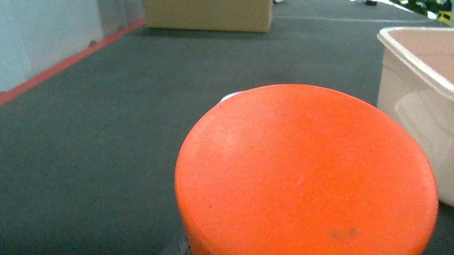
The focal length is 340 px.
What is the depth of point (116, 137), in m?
0.532
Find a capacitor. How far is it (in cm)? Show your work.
Position in the image: (305, 194)
Edges: (180, 214), (437, 214)
Size in the image = 437 − 180 = 257 px
Real size ≈ 4.7 cm
Depth = focal length × real size ÷ size in the image = 340 × 4.7 ÷ 257 = 6.2 cm
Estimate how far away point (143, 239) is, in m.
0.359
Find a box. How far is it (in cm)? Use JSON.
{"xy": [453, 113], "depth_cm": 33.4}
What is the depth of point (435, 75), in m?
0.352
